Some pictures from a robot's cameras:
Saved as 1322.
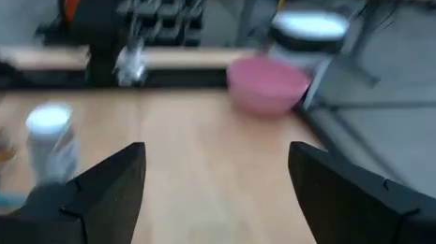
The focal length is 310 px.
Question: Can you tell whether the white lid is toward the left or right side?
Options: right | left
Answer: left

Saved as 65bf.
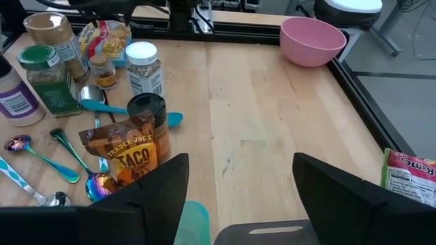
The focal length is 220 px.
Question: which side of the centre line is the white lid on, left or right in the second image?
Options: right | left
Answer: left

